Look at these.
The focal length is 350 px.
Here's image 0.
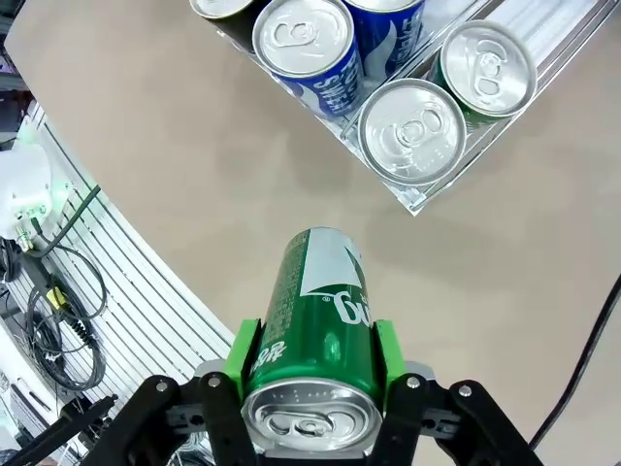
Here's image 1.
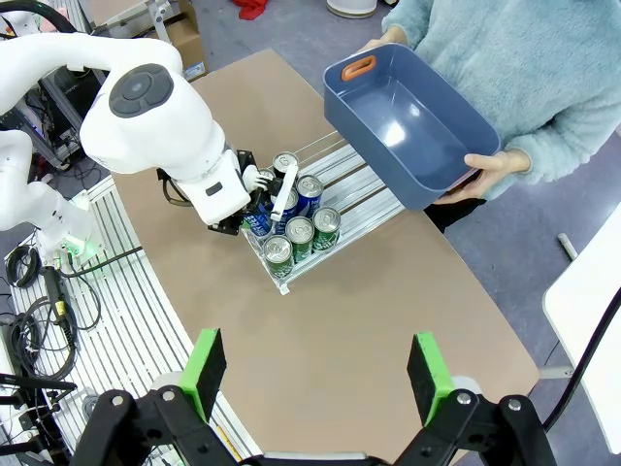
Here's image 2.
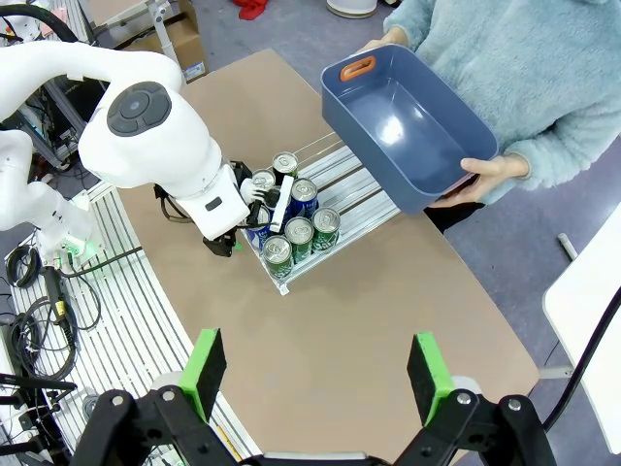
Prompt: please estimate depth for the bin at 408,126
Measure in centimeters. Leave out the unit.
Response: 61

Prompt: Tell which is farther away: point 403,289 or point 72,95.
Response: point 72,95

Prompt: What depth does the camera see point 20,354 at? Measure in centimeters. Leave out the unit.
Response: 72

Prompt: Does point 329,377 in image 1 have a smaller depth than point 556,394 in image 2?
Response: yes

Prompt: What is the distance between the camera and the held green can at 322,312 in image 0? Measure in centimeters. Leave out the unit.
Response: 13

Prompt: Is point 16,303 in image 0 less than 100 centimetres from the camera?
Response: yes

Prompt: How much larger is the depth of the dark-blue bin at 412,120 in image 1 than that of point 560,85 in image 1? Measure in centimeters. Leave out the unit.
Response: 19

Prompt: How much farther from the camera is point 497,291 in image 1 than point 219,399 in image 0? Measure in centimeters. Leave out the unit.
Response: 154

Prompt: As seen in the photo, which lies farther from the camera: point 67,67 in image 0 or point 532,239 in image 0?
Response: point 67,67 in image 0

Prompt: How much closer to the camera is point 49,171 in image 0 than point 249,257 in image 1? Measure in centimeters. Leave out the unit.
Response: 23

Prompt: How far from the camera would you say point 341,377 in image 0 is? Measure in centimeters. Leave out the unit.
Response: 10

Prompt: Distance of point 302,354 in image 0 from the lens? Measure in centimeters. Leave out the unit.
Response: 11

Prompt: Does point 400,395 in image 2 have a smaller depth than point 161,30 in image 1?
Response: yes

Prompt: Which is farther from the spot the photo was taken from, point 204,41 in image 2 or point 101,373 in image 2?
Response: point 204,41 in image 2

